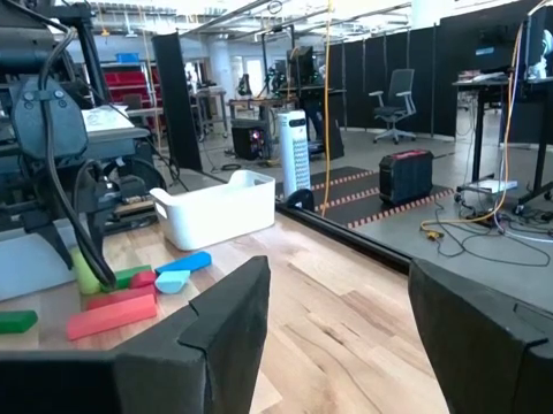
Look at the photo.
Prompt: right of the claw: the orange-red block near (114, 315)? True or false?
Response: false

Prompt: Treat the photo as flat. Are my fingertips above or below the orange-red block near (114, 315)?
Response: The fingertips appear above the orange-red block near (114, 315) in the photo.

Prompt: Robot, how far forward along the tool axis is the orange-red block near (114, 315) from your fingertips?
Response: 25.1 cm in the pointing direction.

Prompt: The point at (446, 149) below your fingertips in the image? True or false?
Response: False.

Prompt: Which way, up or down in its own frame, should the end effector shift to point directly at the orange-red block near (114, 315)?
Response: You'd move down.

